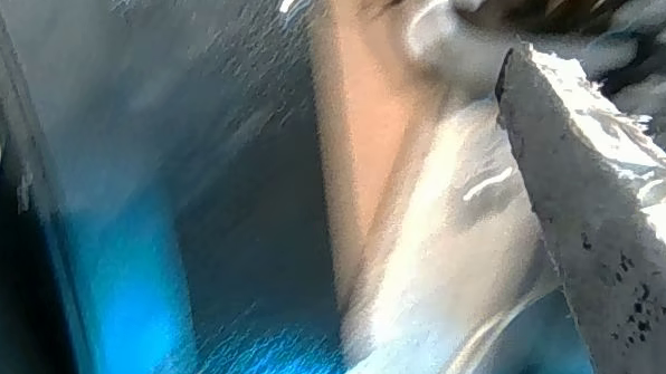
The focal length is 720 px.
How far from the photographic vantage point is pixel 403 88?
425mm

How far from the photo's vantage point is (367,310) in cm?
47.8

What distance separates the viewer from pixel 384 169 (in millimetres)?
439

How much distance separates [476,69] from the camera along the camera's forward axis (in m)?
0.459

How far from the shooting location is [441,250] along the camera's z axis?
522 millimetres

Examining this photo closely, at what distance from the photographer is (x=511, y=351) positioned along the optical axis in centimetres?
66.0

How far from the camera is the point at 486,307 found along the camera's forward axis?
0.604 metres

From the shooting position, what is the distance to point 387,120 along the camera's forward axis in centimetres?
42.4

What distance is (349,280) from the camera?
17.75 inches
